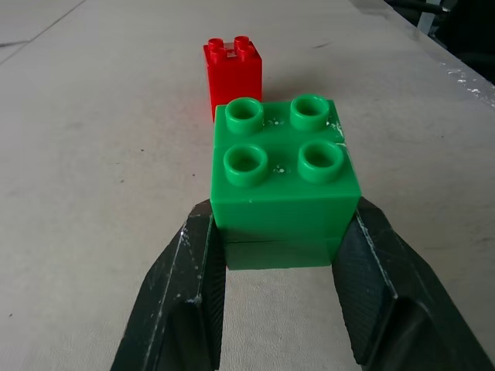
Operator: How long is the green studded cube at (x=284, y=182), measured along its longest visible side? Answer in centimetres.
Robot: about 5.1 cm
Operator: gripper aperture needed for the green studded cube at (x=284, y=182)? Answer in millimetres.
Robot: about 34 mm
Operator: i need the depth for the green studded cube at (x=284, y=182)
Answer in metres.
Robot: about 0.072 m
